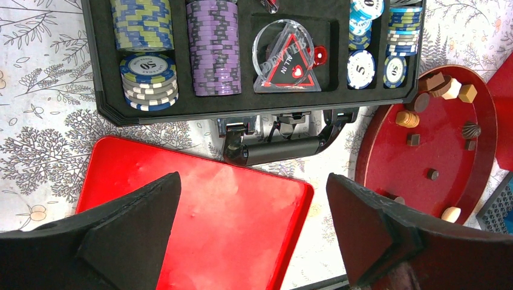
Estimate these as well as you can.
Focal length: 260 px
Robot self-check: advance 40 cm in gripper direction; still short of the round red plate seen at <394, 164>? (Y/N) N.
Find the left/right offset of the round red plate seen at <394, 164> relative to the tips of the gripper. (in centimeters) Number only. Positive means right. 20.9
